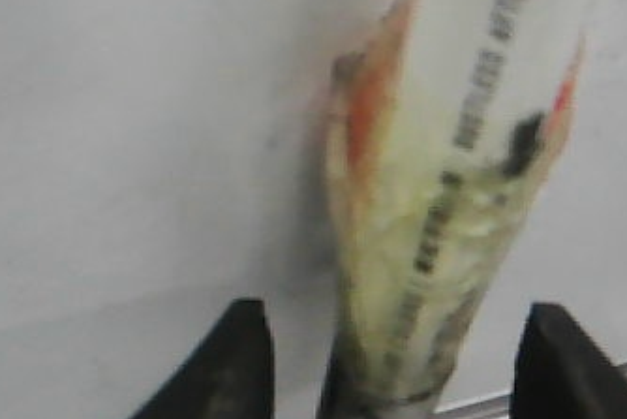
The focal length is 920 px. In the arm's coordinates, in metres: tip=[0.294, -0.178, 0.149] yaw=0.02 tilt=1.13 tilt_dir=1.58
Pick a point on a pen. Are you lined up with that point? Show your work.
Pen: at (502, 66)
Spot straight below the gripper: (395, 367)
Gap right in the picture: about 0.005 m
Gap up in the picture: about -0.002 m
Picture right, in the arm's axes = (cos(yaw), sin(yaw)) = (cos(0.02), sin(0.02)) = (1.000, 0.020)
Picture up, in the arm's axes = (-sin(yaw), cos(yaw)) = (-0.020, 1.000)
Move = gap right * picture right + gap up * picture up = 0.005 * (1.000, 0.020) + (-0.002) * (-0.020, 1.000) = (0.005, -0.002) m
New position = tip + move = (0.294, -0.178) + (0.005, -0.002) = (0.299, -0.180) m
Distance to move = sqrt(0.005^2 + (-0.002)^2) = 0.005 m
Lined up (within 0.02 m)? 0.005 < 0.02, so yes
